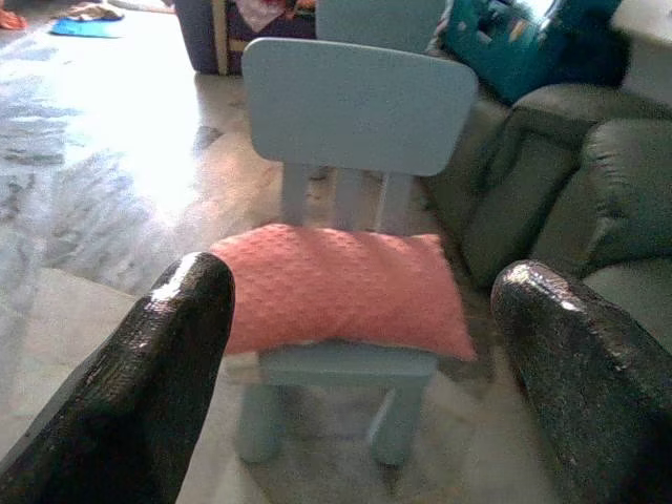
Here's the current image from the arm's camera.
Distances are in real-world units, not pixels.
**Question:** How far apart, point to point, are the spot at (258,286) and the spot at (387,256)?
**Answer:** 22.0 centimeters

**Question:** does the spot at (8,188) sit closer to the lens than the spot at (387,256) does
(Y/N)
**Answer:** N

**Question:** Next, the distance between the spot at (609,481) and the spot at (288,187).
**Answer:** 72.2 centimeters

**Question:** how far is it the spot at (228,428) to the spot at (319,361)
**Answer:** 34.9 centimeters

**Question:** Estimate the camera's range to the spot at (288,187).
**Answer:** 75.9 centimeters

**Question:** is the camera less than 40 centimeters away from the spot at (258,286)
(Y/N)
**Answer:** N

